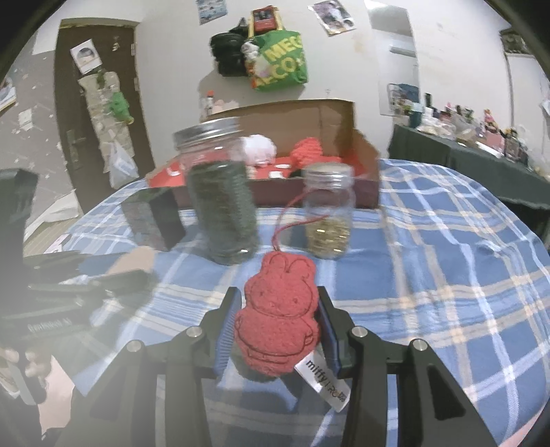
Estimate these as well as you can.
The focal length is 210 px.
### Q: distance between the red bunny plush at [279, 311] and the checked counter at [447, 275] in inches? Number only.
6.0

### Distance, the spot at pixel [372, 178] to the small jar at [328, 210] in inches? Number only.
4.0

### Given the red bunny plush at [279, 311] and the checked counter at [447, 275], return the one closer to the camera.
red bunny plush

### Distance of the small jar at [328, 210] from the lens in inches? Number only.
6.6

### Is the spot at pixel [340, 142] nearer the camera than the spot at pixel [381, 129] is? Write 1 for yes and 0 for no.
1

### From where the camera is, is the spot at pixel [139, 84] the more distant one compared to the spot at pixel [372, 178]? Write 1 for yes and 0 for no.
1

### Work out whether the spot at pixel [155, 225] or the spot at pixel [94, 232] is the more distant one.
spot at pixel [94, 232]

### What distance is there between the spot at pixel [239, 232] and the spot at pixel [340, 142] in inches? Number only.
14.9

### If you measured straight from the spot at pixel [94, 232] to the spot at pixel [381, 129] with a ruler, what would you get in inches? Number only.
58.2

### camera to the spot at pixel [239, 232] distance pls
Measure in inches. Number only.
7.1

